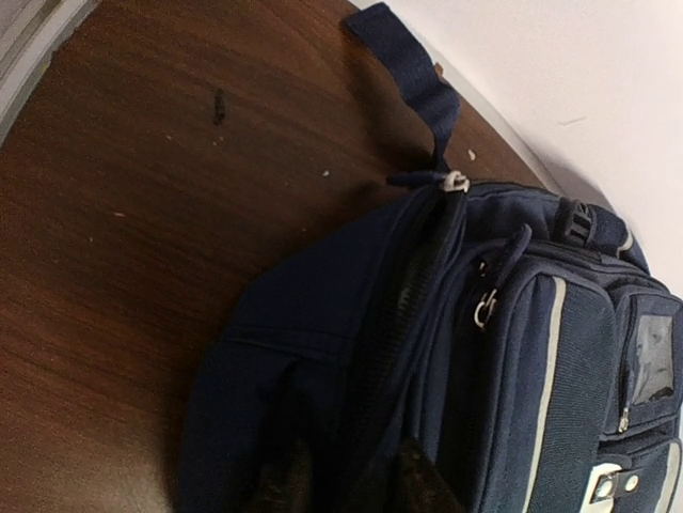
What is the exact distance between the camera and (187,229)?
118mm

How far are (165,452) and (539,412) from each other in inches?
6.00

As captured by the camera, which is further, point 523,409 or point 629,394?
point 629,394

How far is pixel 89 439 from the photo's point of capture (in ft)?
0.320

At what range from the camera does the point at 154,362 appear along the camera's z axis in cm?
11.3

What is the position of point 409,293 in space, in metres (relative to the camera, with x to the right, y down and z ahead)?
(0.017, 0.007, 0.104)

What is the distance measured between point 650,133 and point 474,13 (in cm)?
14.5

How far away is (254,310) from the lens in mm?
123

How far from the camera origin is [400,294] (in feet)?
0.343

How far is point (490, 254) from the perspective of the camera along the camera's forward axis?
138 millimetres

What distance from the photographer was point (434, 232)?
113mm

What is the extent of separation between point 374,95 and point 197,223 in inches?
4.01

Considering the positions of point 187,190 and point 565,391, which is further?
point 565,391

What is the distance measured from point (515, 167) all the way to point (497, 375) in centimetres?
16.7

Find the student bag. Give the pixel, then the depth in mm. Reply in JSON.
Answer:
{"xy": [512, 353], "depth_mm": 119}

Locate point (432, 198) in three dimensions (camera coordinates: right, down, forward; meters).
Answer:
(0.028, -0.024, 0.121)

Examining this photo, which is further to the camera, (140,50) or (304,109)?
(304,109)

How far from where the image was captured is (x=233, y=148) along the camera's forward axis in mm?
126
